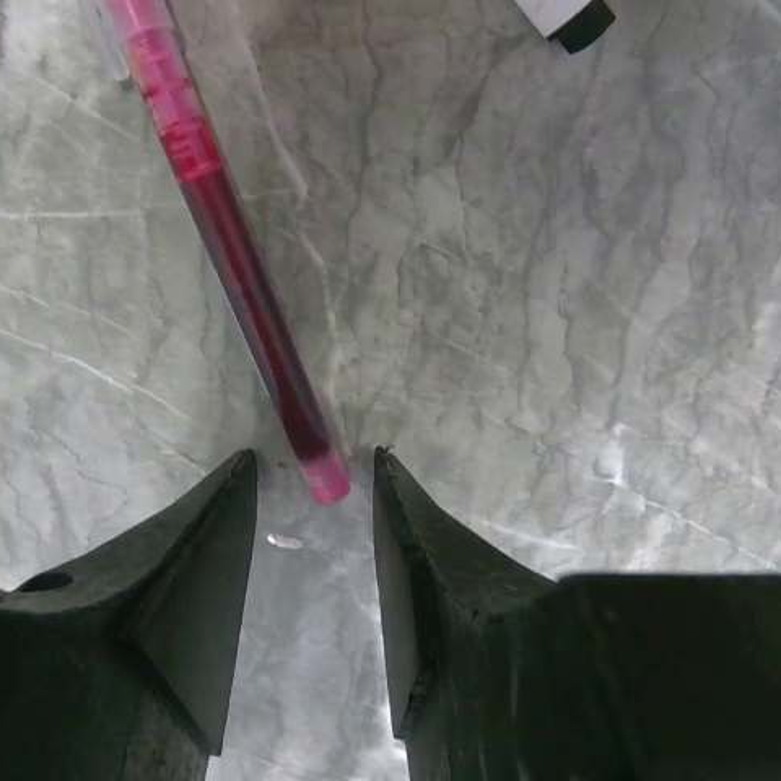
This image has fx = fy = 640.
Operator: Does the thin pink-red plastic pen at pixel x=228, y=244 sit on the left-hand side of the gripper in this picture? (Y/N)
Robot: Y.
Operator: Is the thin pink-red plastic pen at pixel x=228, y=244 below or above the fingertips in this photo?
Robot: Above.
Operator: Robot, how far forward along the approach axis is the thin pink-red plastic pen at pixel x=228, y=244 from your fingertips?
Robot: 21 mm.
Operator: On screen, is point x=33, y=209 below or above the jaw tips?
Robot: Above.
